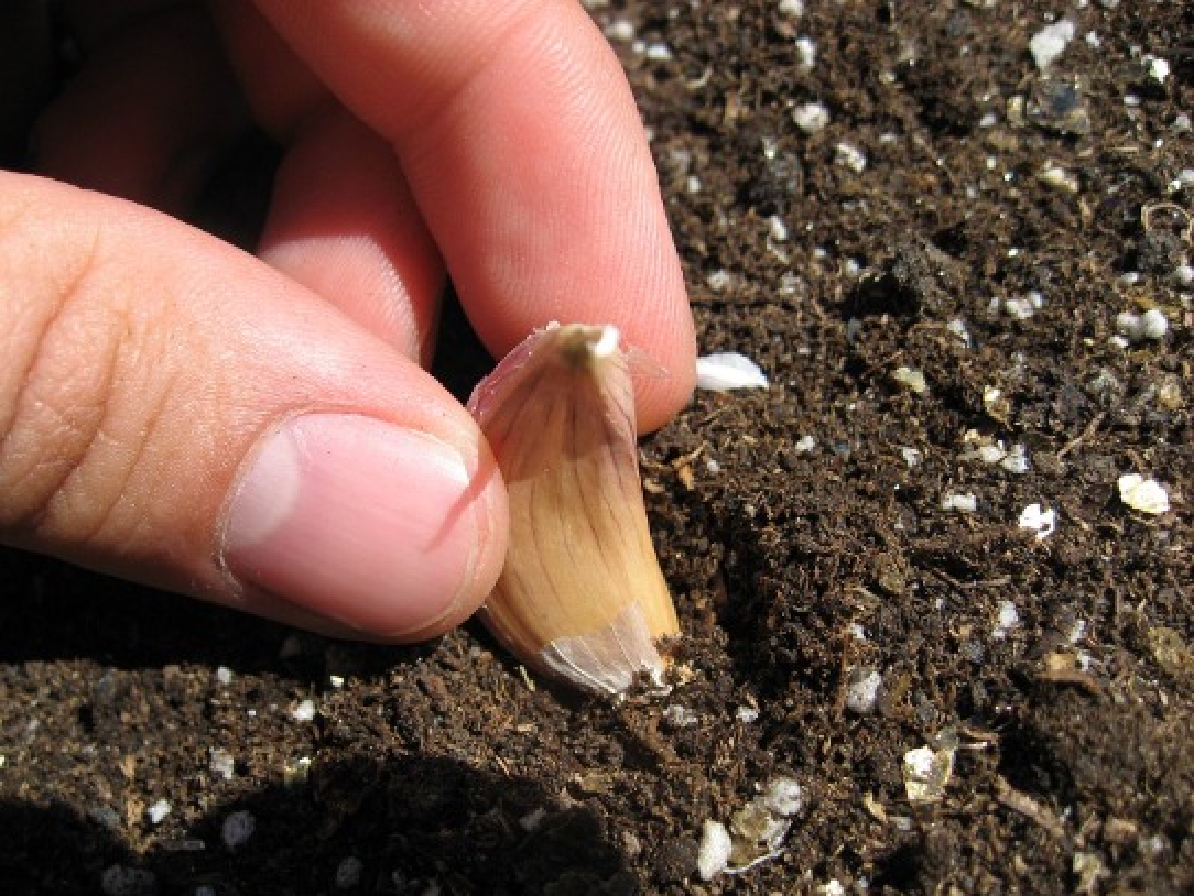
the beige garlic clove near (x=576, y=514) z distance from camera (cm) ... 10.6
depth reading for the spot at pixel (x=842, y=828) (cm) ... 9.8
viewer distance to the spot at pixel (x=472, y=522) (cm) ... 10.2
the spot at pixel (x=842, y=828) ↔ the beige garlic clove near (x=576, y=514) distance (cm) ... 2.4
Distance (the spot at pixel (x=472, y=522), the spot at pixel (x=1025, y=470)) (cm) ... 3.4
